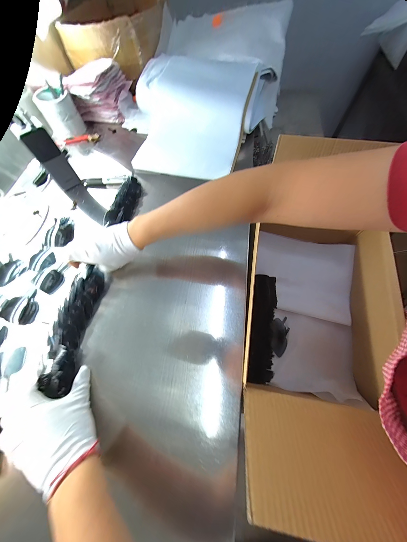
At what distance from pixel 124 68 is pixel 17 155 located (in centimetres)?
41.3

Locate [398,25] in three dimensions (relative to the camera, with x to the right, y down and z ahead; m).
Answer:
(0.827, -1.041, 0.815)

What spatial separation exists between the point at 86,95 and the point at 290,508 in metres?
0.883

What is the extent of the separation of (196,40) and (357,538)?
1.239m

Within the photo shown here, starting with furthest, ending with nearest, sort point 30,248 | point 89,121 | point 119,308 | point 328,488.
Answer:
1. point 89,121
2. point 30,248
3. point 119,308
4. point 328,488

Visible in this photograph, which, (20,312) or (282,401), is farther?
(20,312)

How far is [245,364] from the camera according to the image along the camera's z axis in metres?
0.301

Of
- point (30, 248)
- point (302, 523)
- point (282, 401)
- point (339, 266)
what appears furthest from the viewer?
point (339, 266)

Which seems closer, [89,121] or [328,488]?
[328,488]

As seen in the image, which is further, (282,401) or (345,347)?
(345,347)

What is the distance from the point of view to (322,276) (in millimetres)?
501

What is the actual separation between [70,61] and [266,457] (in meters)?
1.089

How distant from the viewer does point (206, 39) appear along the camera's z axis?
707 mm

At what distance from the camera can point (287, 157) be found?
1.315ft

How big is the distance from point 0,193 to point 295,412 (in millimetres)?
792

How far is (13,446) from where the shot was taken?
223mm

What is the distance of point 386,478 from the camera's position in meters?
0.214

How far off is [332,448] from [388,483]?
5.3 cm

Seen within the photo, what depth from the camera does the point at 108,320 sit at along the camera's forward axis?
0.338m

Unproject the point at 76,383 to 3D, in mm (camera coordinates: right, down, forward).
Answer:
(-186, 165, 282)

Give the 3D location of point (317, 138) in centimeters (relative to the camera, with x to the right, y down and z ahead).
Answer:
(21.4, -25.0, 36.2)

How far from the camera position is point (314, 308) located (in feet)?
1.543

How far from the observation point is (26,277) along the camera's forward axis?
38.1cm
